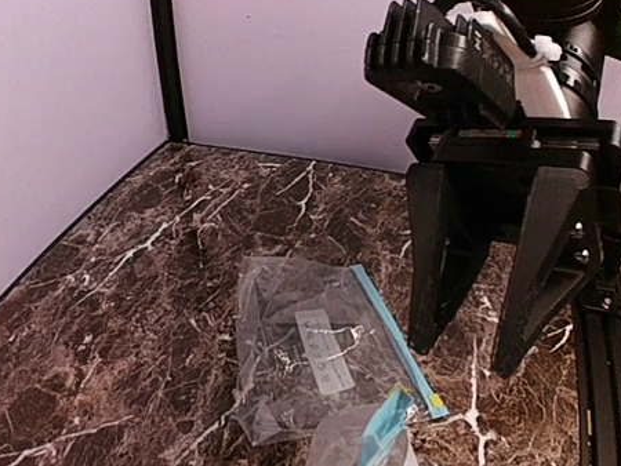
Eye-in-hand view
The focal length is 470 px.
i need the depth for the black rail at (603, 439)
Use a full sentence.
In camera coordinates, the black rail at (603, 439) has a depth of 36.5 centimetres.
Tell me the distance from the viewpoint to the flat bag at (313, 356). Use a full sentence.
The range from the camera to the flat bag at (313, 356) is 47.3 centimetres.
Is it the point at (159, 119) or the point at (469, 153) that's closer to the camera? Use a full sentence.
From the camera's viewpoint, the closer of the point at (159, 119) and the point at (469, 153) is the point at (469, 153).
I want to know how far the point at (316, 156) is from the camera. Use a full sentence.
From where the picture was taken, the point at (316, 156) is about 87.3 centimetres away.
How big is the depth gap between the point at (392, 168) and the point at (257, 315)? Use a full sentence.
The point at (392, 168) sits deeper in the scene than the point at (257, 315), by 31.8 centimetres.
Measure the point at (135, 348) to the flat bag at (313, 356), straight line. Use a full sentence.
The 3D distance between the point at (135, 348) and the flat bag at (313, 356) comes to 19.5 centimetres.
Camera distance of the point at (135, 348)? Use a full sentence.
The point at (135, 348) has a depth from the camera of 48.5 centimetres.
